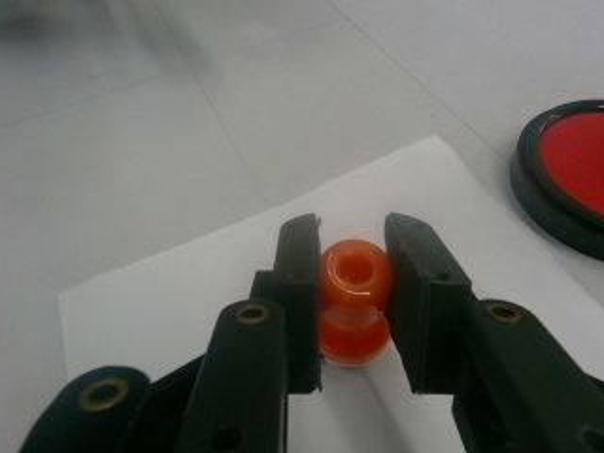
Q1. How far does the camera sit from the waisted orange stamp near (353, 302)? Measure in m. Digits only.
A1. 0.085

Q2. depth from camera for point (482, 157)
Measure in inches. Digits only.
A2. 6.3

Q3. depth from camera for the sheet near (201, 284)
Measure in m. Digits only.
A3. 0.138

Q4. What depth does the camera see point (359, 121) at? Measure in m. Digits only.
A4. 0.179

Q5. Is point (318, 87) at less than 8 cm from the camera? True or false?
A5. False

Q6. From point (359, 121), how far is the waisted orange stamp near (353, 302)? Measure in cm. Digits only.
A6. 11.3

